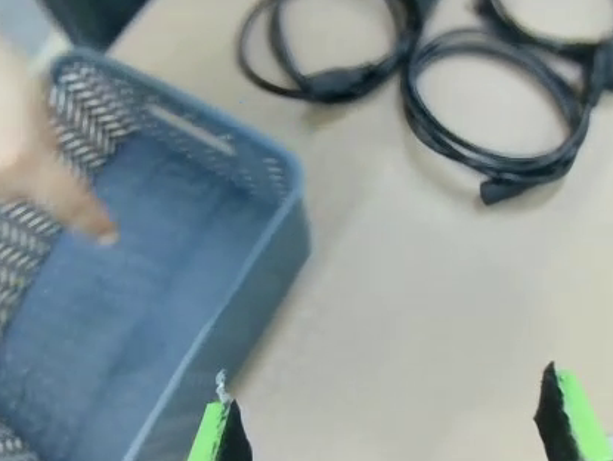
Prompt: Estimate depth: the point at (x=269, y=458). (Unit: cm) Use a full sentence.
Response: The distance from the camera to the point at (x=269, y=458) is 37.2 centimeters.

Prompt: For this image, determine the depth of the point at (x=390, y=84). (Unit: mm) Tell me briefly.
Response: The point at (x=390, y=84) is at a depth of 447 millimeters.

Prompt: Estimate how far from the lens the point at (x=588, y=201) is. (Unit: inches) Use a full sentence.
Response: The point at (x=588, y=201) appears at a camera distance of 15.4 inches.

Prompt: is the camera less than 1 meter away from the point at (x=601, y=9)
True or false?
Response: true

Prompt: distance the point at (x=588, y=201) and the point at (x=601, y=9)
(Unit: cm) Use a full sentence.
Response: The direct distance between the point at (x=588, y=201) and the point at (x=601, y=9) works out to 21.4 centimeters.

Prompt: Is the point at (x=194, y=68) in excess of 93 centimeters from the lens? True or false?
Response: false

